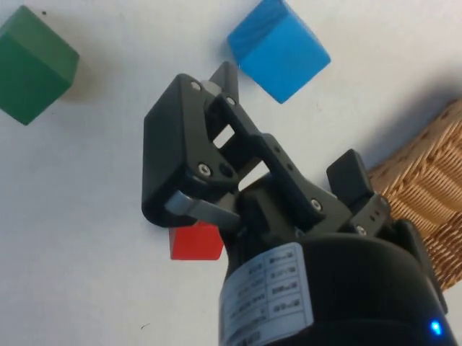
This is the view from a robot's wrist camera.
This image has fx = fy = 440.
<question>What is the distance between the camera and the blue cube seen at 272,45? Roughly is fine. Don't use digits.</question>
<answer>thirty centimetres</answer>
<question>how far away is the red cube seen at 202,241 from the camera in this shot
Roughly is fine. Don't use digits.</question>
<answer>forty-two centimetres</answer>
